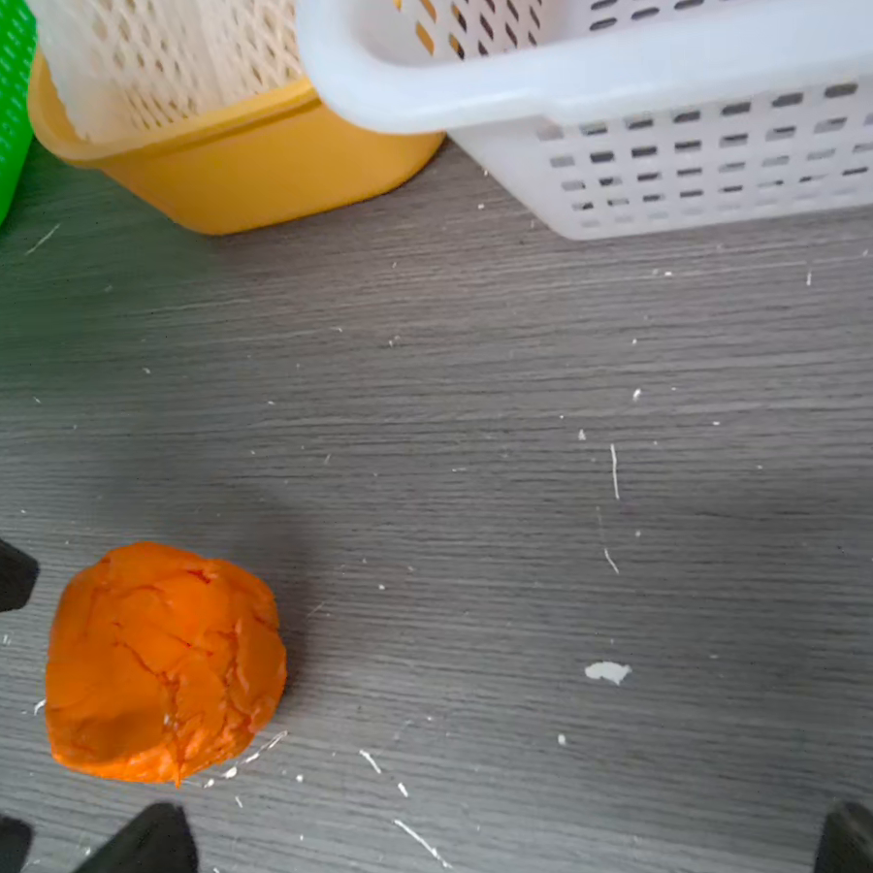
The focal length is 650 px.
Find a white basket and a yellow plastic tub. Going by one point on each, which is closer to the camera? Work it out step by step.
White basket: pixel (771, 46), depth ≈ 10.6 cm
Yellow plastic tub: pixel (267, 162), depth ≈ 23.1 cm
Comparison: 10.6 < 23.1
Answer: white basket
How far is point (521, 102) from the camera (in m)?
0.12
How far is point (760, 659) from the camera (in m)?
0.18
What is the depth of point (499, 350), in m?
0.23
